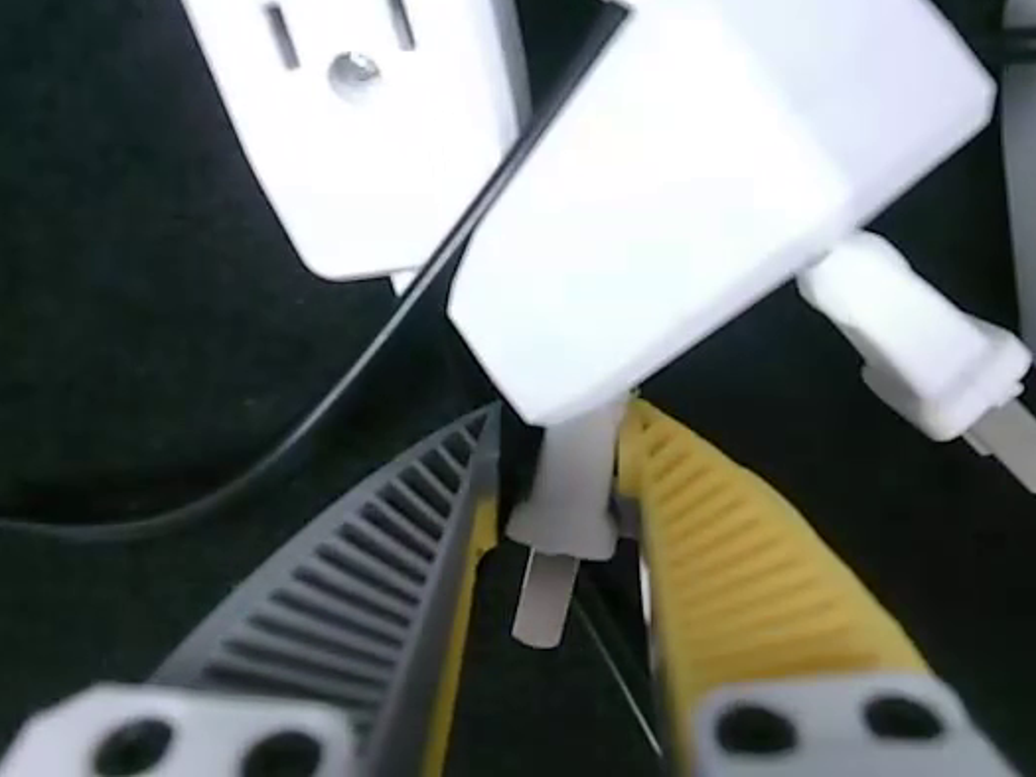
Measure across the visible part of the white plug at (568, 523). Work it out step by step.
Actual size ≈ 1.5 cm
Edge pixels: (508, 521), (616, 526)
Size in pixels = √((616 − 508)² + (526 − 521)²) = 108 px
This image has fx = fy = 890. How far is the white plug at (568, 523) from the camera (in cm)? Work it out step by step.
Distance = focal length × actual size / size in pixels = 890 × 1.5 / 108 = 12.4 cm
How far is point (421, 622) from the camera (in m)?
0.090
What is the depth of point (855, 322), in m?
0.112
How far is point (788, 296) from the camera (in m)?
0.135
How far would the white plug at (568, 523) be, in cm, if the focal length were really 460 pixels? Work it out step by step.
Distance = focal length × actual size / size in pixels = 460 × 1.5 / 108 = 6.4 cm
